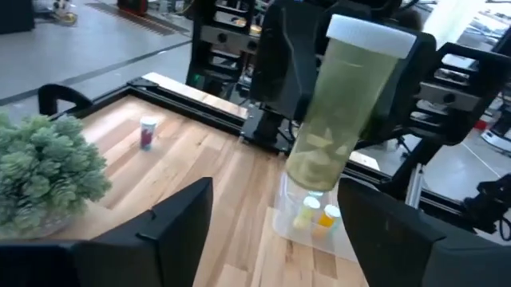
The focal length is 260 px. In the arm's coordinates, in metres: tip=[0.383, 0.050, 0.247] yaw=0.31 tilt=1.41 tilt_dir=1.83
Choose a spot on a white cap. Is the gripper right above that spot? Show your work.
White cap: pixel (368, 35)
Going straight down, the gripper lands at: (281, 190)
Offset right in the image ~ 0.003 m
Offset up in the image ~ -0.005 m, ignoring height (the point only appears above the landing spot because of the viewpoint)
Image right, in the arm's axes = (cos(yaw), sin(yaw)) = (cos(0.31), sin(0.31)) = (0.952, 0.305)
Image up, in the arm's axes = (-sin(yaw), cos(yaw)) = (-0.305, 0.952)
Move = offset right * image right + offset up * image up = 0.003 * (0.952, 0.305) + (-0.005) * (-0.305, 0.952) = (0.004, -0.004) m
Goal = tip + move = (0.383, 0.050) + (0.004, -0.004) = (0.387, 0.046) m
Length of the move = sqrt(0.004**2 + (-0.004)**2) = 0.006 m
Lined up (within 0.02 m)? 0.006 < 0.02, so yes
